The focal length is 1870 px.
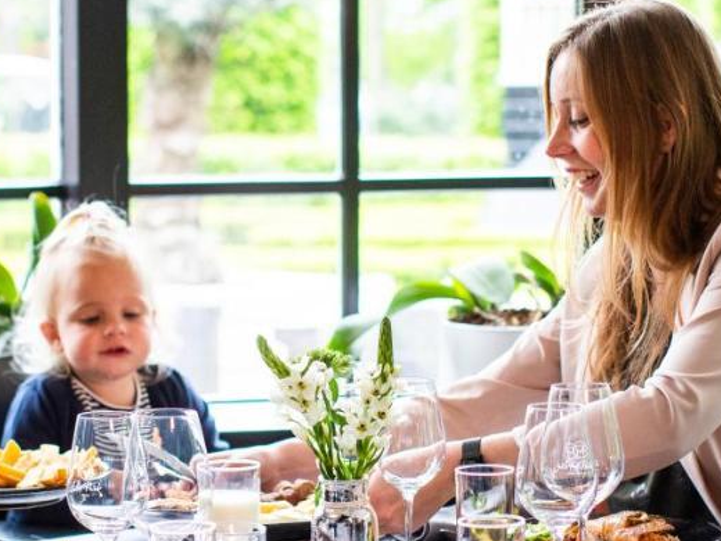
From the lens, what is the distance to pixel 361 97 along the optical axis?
393 cm

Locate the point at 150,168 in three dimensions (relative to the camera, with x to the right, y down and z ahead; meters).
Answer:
(-0.43, -0.21, 3.84)

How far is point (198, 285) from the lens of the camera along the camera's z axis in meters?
3.91

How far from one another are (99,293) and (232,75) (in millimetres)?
815

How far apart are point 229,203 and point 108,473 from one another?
76.7 inches

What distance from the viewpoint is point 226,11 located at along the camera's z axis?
386cm

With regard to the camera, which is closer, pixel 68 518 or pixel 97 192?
pixel 68 518

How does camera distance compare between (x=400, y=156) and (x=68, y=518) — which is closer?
(x=68, y=518)

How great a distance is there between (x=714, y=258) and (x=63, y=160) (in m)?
1.62

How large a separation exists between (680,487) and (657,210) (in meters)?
0.42

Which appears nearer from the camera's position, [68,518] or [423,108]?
[68,518]

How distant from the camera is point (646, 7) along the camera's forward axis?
2.76 metres

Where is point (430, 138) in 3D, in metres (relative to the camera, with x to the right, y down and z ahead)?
(0.15, -0.28, 3.99)

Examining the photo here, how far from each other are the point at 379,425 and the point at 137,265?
4.06 ft

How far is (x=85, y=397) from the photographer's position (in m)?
3.22

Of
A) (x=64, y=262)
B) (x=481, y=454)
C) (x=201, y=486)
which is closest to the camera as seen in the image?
(x=201, y=486)

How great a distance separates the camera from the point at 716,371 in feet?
8.16

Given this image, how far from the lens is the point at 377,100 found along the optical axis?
3.95 m

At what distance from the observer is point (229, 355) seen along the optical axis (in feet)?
13.0

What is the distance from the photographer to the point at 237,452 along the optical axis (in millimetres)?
2645

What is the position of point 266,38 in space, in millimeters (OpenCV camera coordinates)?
(-196, -486, 3905)

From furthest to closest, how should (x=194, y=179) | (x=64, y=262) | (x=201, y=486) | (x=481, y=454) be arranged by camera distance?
1. (x=194, y=179)
2. (x=64, y=262)
3. (x=481, y=454)
4. (x=201, y=486)

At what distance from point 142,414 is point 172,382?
1398 mm
